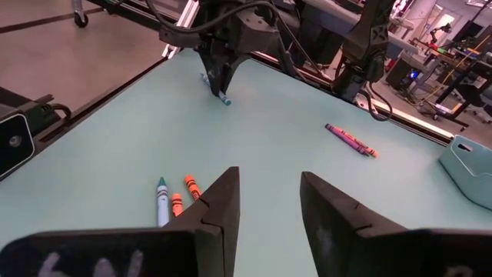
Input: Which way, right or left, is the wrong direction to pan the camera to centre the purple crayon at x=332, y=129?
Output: left
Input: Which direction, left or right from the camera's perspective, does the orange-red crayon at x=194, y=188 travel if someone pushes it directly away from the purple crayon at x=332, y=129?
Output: left
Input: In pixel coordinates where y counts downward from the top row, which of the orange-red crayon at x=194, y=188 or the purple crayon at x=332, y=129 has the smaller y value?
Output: the purple crayon
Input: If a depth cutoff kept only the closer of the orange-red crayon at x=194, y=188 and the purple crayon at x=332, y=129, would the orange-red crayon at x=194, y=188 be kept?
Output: yes
